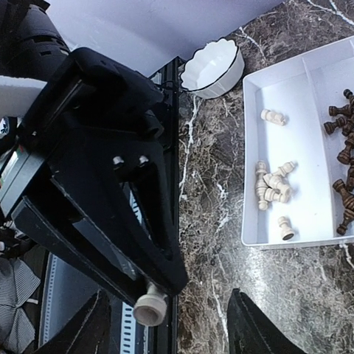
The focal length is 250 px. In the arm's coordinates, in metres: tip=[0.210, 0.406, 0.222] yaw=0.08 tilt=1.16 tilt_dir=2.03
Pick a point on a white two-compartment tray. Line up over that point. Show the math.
White two-compartment tray: at (307, 110)
Spot straight below the gripper: (168, 306)
Gap right in the picture ≈ 0.078 m
Gap up in the picture ≈ 0.237 m
Picture right, in the arm's axes = (cos(yaw), sin(yaw)) = (cos(0.08), sin(0.08)) = (0.997, 0.080)
Picture up, in the arm's axes = (-sin(yaw), cos(yaw)) = (-0.080, 0.997)
Move = gap right · picture right + gap up · picture up = 0.078 · (0.997, 0.080) + 0.237 · (-0.080, 0.997) = (0.059, 0.243) m
Target = tip + move = (0.210, 0.406) + (0.059, 0.243) = (0.269, 0.649) m
Length of the move = √(0.059² + 0.243²) = 0.250 m
Lined up to begin with (within 0.02 m)? 0.250 ≥ 0.02, so no
